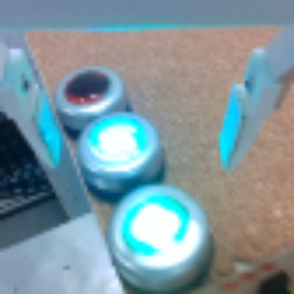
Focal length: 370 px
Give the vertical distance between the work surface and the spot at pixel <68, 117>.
around 31 millimetres

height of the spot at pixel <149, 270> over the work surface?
around 29 millimetres

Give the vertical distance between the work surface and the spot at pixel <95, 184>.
around 22 millimetres

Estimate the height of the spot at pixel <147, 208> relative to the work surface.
around 40 millimetres

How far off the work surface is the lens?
around 250 millimetres

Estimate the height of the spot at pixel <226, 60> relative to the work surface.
around 0 millimetres

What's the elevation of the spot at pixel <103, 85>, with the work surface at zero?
around 40 millimetres

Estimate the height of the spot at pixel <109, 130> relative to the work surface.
around 46 millimetres

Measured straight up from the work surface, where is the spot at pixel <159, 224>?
around 39 millimetres

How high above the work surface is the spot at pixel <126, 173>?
around 34 millimetres

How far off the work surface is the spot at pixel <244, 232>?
around 0 millimetres

